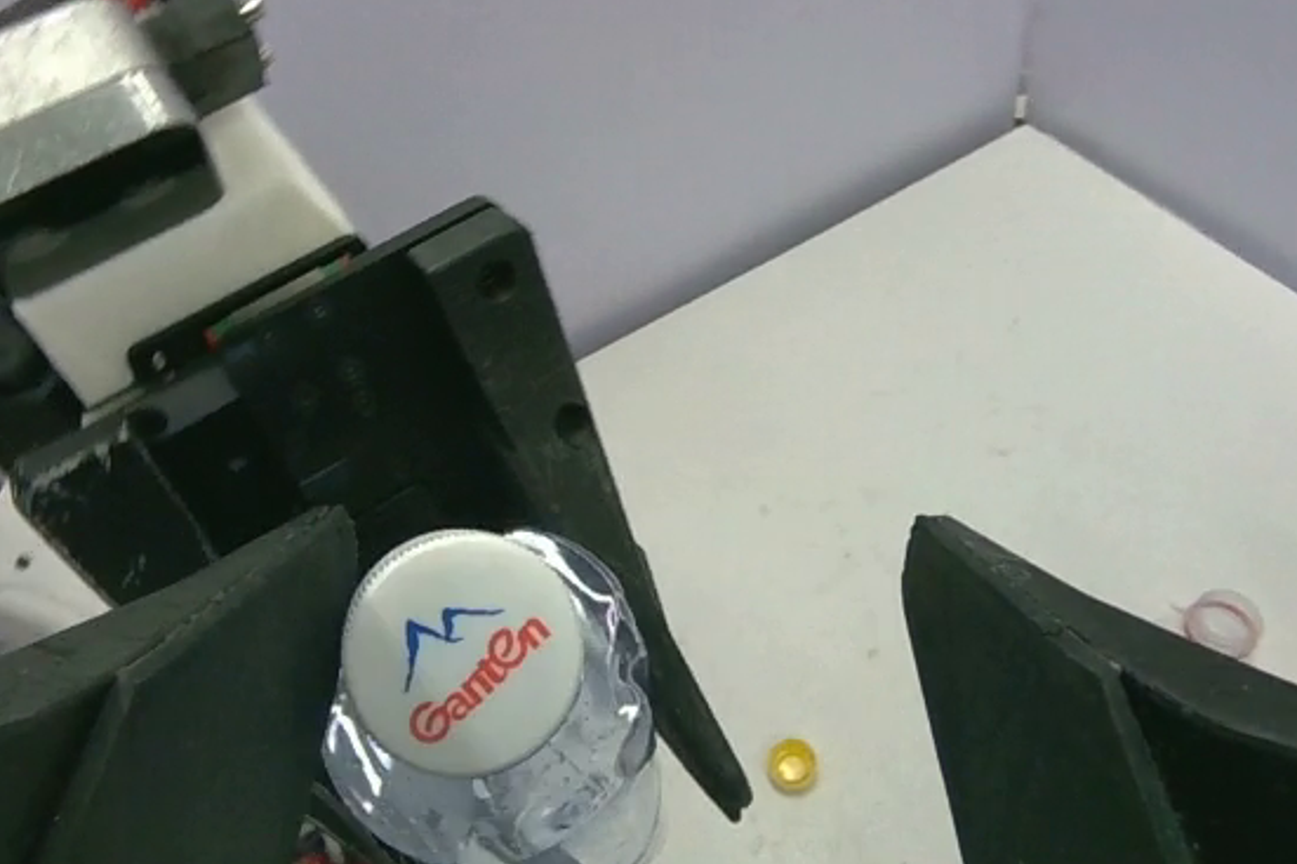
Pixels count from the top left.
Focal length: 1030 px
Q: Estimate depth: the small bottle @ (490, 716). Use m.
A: It's about 0.14 m away.
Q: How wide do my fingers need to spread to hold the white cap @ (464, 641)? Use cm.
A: About 3 cm across.
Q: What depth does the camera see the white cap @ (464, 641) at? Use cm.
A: Close to 14 cm.
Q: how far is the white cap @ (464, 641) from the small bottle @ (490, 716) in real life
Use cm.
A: That's roughly 1 cm.
